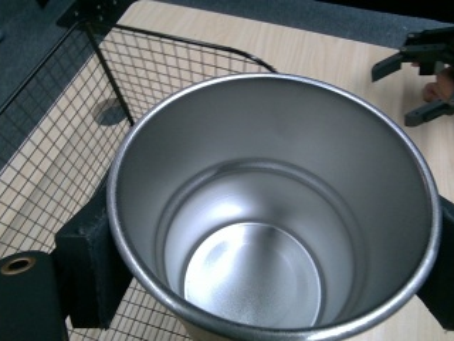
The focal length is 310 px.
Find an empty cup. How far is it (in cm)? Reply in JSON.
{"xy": [274, 213], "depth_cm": 11.4}
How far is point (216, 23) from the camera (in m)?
0.521
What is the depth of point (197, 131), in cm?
9.0
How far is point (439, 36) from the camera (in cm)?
36.9
